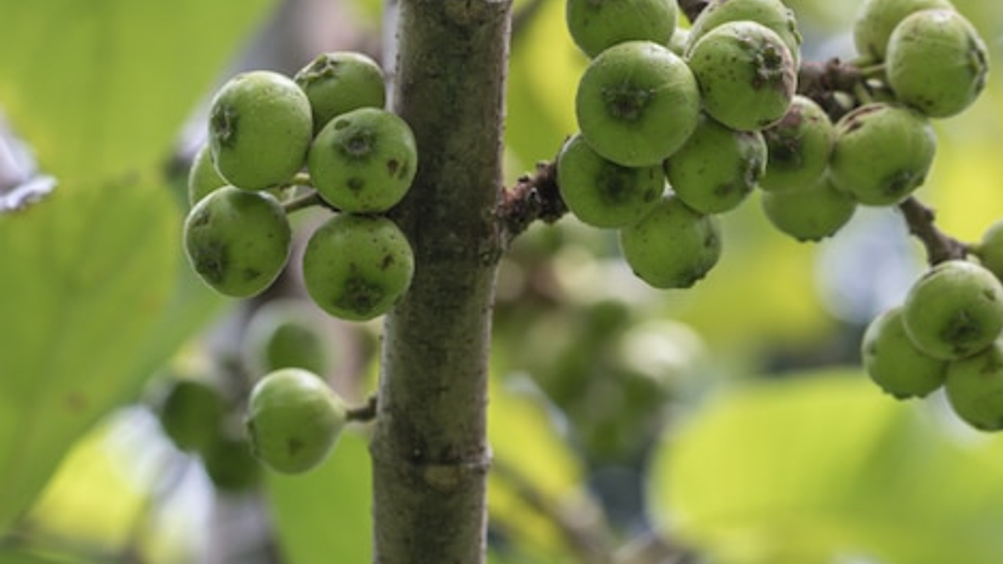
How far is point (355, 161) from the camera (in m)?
1.059
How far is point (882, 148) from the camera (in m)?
1.105
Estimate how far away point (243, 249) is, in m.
1.077
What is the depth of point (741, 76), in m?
1.070
